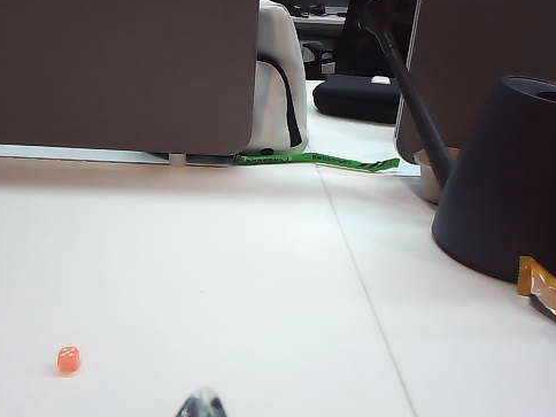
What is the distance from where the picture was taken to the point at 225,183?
67.0cm

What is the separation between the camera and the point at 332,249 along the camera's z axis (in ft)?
1.739

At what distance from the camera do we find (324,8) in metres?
4.605

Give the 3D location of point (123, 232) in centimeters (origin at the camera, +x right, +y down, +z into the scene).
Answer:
(-15.7, 2.5, 52.6)

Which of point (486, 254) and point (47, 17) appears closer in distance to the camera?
point (486, 254)

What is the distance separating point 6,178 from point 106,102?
6.05 inches

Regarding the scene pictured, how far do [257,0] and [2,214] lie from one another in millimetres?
378

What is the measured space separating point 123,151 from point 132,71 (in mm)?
140

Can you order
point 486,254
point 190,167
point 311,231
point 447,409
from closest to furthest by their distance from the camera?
point 447,409
point 486,254
point 311,231
point 190,167

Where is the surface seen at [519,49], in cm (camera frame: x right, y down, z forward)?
(29.9, -19.7, 66.2)

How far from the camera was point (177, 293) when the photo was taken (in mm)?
436

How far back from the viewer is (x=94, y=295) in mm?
424

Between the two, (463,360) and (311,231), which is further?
(311,231)

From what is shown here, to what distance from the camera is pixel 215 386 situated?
1.129ft

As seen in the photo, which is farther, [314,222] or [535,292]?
[314,222]

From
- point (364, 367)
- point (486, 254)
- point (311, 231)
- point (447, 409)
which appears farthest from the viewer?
point (311, 231)

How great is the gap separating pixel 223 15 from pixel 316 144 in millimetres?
303

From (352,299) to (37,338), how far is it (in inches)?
9.83

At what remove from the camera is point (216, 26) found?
62.9cm

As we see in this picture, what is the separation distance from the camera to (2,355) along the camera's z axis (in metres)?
0.352

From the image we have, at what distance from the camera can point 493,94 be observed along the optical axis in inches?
19.91

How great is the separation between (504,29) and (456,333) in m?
0.418

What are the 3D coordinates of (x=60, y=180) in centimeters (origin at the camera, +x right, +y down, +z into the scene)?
(-27.0, -3.4, 63.6)
